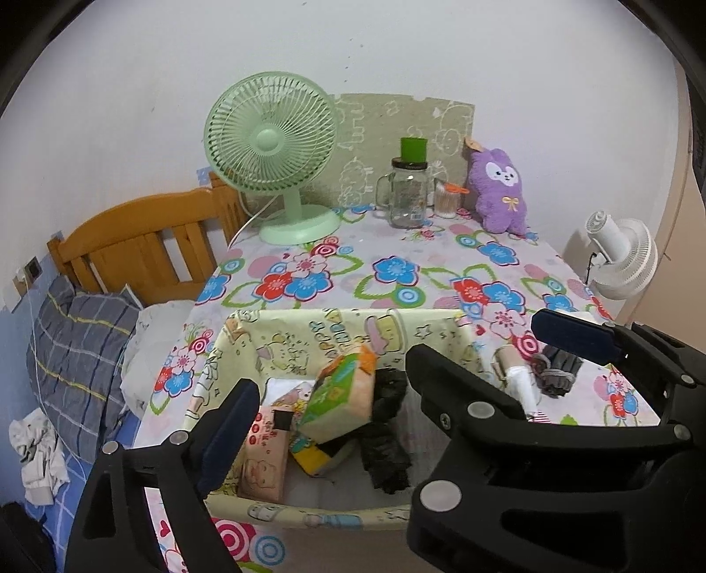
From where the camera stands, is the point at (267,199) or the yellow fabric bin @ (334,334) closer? That would be the yellow fabric bin @ (334,334).
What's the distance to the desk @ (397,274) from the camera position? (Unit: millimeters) Close to 418 millimeters.
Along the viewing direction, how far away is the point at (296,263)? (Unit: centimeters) That's 45.2 centimeters.
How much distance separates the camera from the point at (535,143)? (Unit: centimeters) Looks like 50.8 centimeters.
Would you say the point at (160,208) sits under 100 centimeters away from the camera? Yes.
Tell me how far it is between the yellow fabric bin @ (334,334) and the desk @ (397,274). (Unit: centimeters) About 22.7 centimeters apart.
